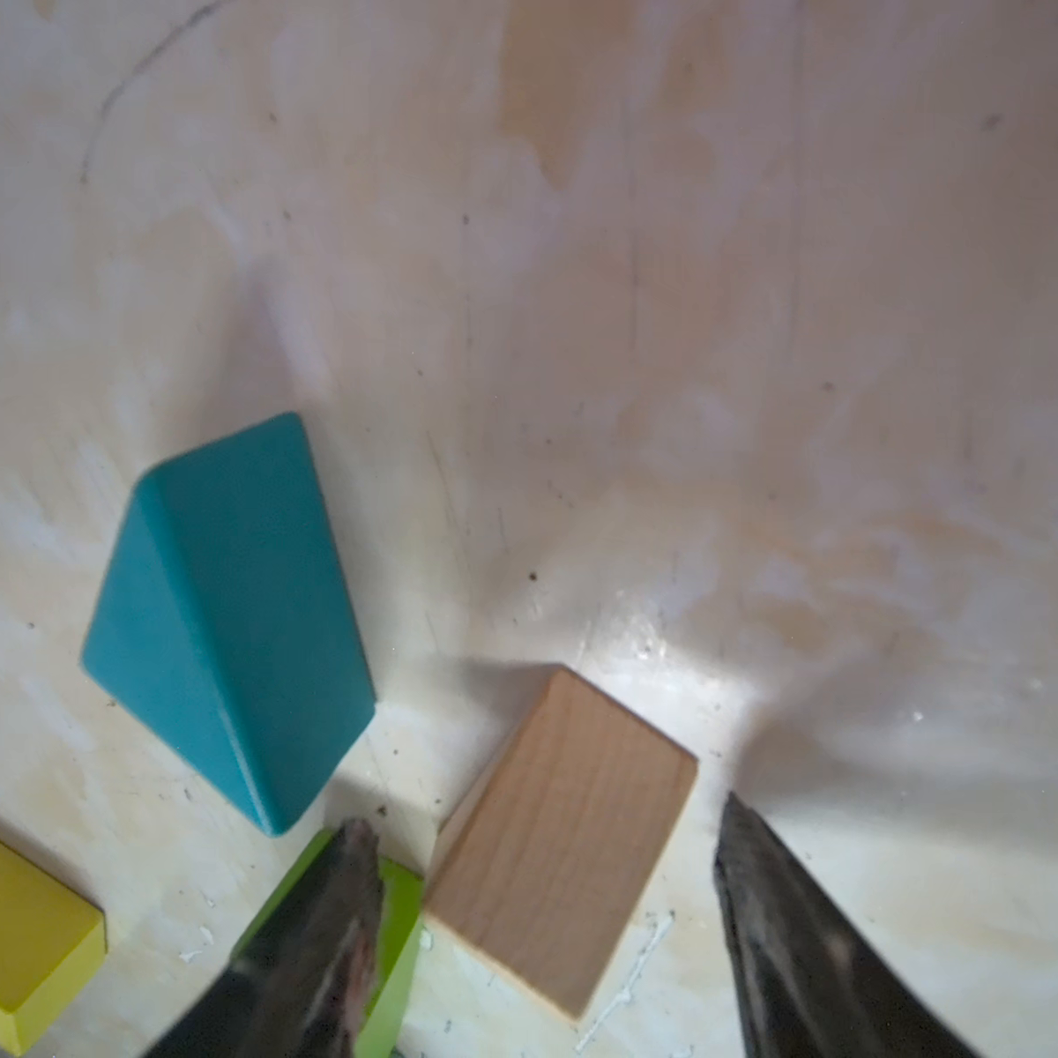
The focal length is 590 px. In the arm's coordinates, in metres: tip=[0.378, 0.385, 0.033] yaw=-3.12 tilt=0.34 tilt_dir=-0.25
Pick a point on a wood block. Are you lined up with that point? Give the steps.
Wood block: pixel (560, 842)
Going straight down, the gripper lands at: (552, 846)
Gap right in the picture ≈ 0.003 m
Gap up in the picture ≈ 0.010 m
Picture right, in the arm's axes = (cos(yaw), sin(yaw)) = (cos(-3.12), sin(-3.12)) = (-1.000, -0.022)
Picture up, in the arm's axes = (-sin(yaw), cos(yaw)) = (0.022, -1.000)
Move = gap right × picture right + gap up × picture up = 0.003 × (-1.000, -0.022) + 0.010 × (0.022, -1.000) = (-0.003, -0.010) m
Goal = tip + move = (0.378, 0.385) + (-0.003, -0.010) = (0.375, 0.375) m
Length of the move = √((-0.003)² + (-0.010)²) = 0.010 m
Lined up (within 0.02 m)? 0.010 < 0.02, so yes
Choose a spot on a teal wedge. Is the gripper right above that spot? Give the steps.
Teal wedge: pixel (235, 622)
Going straight down, the gripper lands at: (552, 846)
Gap right in the picture ≈ -0.044 m
Gap up in the picture ≈ 0.037 m
Picture right, in the arm's axes = (cos(yaw), sin(yaw)) = (cos(-3.12), sin(-3.12)) = (-1.000, -0.022)
Picture up, in the arm's axes = (-sin(yaw), cos(yaw)) = (0.022, -1.000)
Move = gap right × picture right + gap up × picture up = -0.044 × (-1.000, -0.022) + 0.037 × (0.022, -1.000) = (0.045, -0.036) m
Goal = tip + move = (0.378, 0.385) + (0.045, -0.036) = (0.423, 0.349) m
Length of the move = √(0.045² + (-0.036)²) = 0.058 m
Lined up (within 0.02 m)? 0.058 ≥ 0.02, so no
